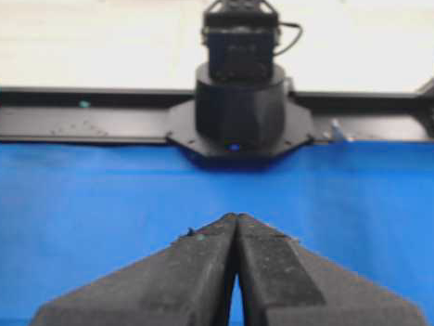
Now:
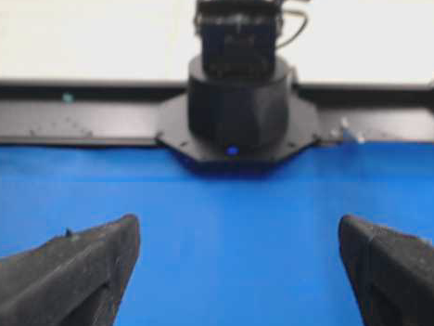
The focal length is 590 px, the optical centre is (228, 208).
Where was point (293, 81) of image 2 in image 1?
[290, 89]
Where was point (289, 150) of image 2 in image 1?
[286, 147]
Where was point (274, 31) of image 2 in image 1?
[272, 40]
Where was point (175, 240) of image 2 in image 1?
[184, 222]
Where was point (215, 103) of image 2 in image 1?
[220, 105]
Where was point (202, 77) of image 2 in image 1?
[209, 82]
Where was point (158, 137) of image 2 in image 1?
[168, 136]
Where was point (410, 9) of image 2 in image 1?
[404, 32]
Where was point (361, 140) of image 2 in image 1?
[350, 140]
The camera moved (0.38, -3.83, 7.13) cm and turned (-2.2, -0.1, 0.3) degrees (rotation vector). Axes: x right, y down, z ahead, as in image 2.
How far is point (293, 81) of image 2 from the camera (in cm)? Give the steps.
Match in image 1: (290, 89)
Lens distortion: small
Corrected for the turn = (290, 89) rotated by (2.2, 0.1, -0.3) degrees = (291, 65)
Parallax in y = 65 - 81 = -16 px
Pixels from centre = 65 - 208 = -143 px
Depth = (focal length * move down - pixels from centre * move ahead) / parallax = (590 * (-3.83) - (-143) * 7.13) / (-16) = (-2259.7 - (-1019.59)) / (-16) = -1240.11 / (-16) = 77.5 cm
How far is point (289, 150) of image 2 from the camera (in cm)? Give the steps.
Match in image 1: (286, 147)
Lens distortion: small
Corrected for the turn = (286, 147) rotated by (2.2, 0.1, -0.3) degrees = (287, 124)
Parallax in y = 124 - 150 = -26 px
Pixels from centre = 124 - 208 = -84 px
Depth = (focal length * move down - pixels from centre * move ahead) / parallax = (590 * (-3.83) - (-84) * 7.13) / (-26) = (-2259.7 - (-598.92)) / (-26) = -1660.78 / (-26) = 63.9 cm
